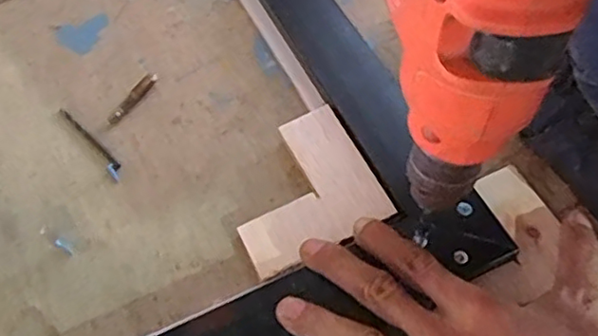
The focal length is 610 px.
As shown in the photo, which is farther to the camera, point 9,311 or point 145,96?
point 145,96

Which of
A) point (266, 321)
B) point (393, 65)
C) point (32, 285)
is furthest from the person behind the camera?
point (393, 65)

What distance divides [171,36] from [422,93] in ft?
0.912

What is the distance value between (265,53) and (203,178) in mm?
112

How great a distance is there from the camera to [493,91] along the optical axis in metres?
0.212

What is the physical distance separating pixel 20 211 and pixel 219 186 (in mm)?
126

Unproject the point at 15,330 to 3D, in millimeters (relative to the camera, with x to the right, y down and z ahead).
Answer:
(-160, 92, 342)

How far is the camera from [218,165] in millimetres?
398

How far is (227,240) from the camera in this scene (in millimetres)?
370

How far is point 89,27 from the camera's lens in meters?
0.468

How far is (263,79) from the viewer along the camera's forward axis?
436 millimetres

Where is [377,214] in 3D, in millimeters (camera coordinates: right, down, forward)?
(47, 28, 362)

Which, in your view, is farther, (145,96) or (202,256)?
(145,96)

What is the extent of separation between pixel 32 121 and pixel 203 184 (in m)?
0.136

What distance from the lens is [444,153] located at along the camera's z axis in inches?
9.97

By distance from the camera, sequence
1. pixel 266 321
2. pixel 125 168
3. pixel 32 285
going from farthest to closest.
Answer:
pixel 125 168, pixel 32 285, pixel 266 321

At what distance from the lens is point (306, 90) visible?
0.417 meters

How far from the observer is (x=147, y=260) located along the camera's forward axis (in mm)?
364

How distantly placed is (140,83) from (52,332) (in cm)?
17.8

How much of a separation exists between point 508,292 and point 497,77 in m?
0.176

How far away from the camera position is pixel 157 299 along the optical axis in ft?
1.150

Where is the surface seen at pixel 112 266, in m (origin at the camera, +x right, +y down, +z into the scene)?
(-0.112, 0.059, 0.363)
